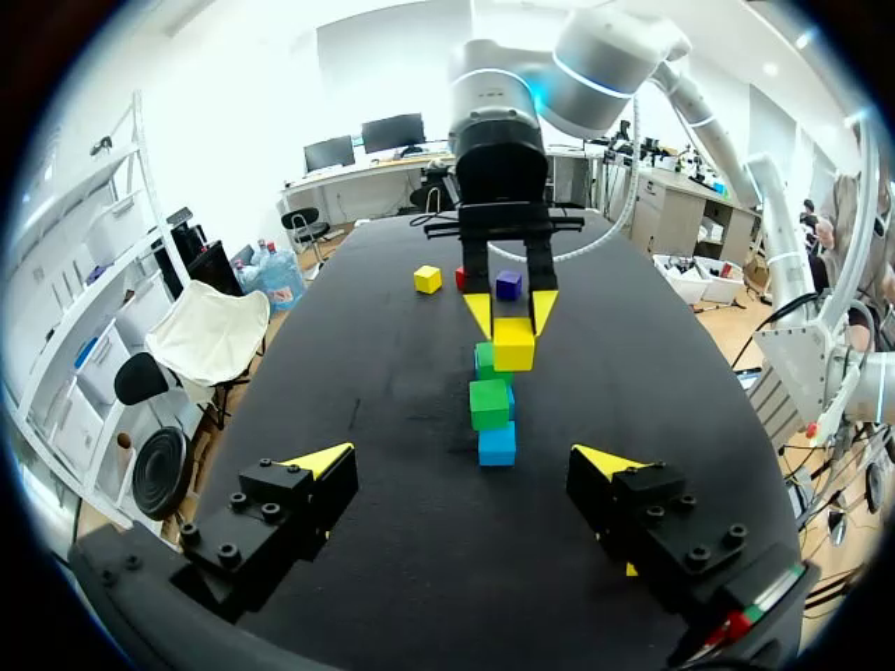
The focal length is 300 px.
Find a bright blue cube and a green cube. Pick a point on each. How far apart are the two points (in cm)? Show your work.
Bright blue cube: at (495, 441), depth: about 23.3 cm
Green cube: at (490, 397), depth: about 23.3 cm
Difference across the image: about 3.8 cm
Depth difference = 23.3 - 23.3 = 0.0 cm
Straight-line distance = sqrt(difference across the image^2 + depth difference^2) = sqrt(3.8^2 + 0.0^2) = 3.8 cm
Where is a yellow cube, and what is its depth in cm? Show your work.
Position in the image: (513, 336)
Edge pixels: (513, 318), (513, 371)
Size in pixels = 371 - 318 = 53 px
True size: about 4.2 cm
Depth = focal length * true size / size in pixels = 300 * 4.2 / 53 = 23.8 cm
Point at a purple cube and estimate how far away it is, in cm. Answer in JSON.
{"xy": [508, 278], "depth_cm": 41.3}
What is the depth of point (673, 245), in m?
1.618
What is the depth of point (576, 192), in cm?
259.4
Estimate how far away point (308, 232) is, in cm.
192.9
